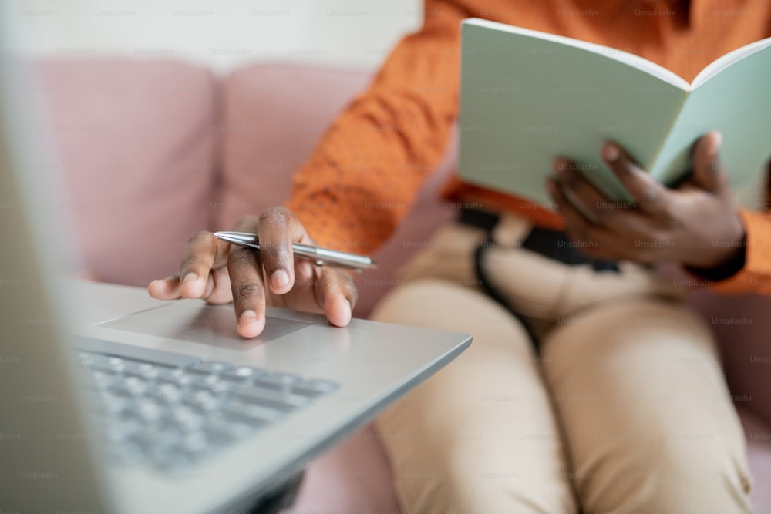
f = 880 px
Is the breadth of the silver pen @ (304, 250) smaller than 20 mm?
yes
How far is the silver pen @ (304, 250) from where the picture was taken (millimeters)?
approx. 655 mm
